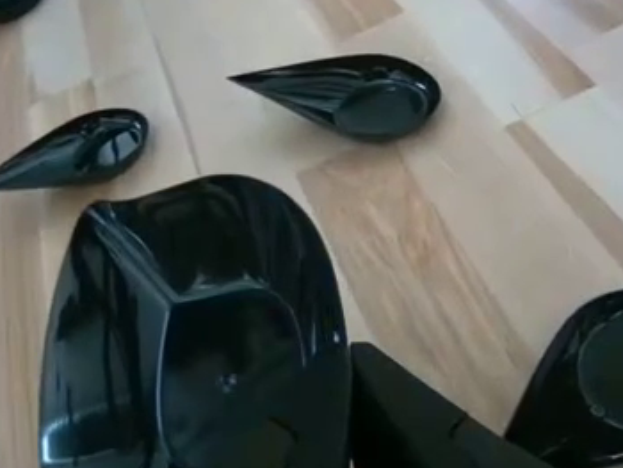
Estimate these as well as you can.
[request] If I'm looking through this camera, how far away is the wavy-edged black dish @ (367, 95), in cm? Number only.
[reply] 27.0
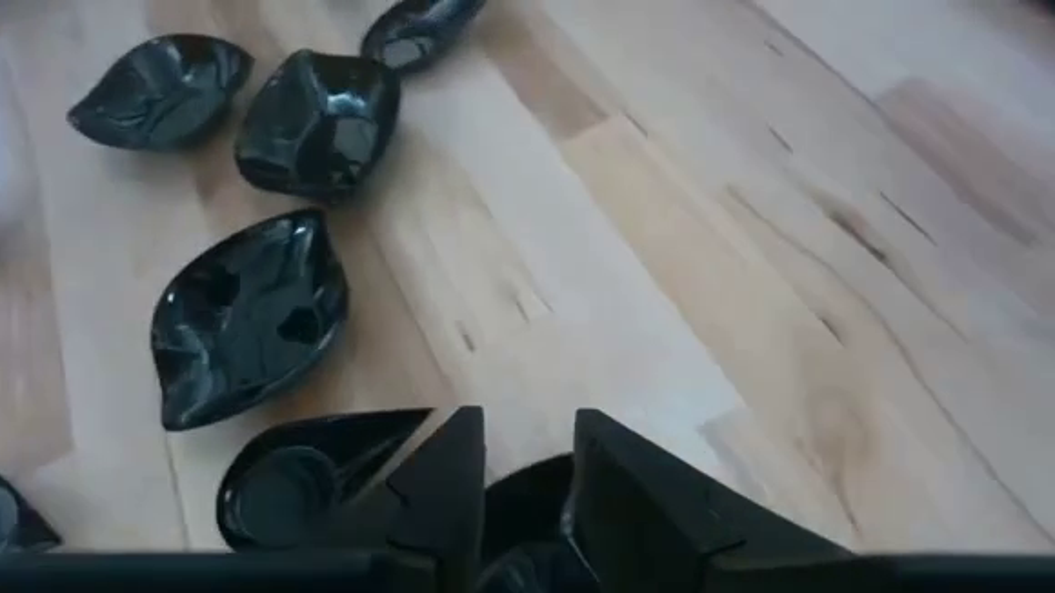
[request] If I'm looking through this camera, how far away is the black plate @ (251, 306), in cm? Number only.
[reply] 25.1
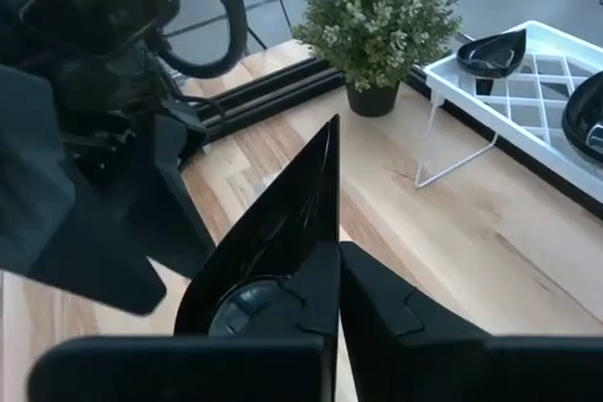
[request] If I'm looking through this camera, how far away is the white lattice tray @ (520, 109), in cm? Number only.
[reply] 30.0
